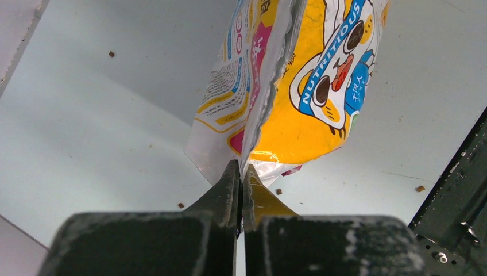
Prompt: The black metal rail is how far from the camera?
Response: approximately 356 millimeters

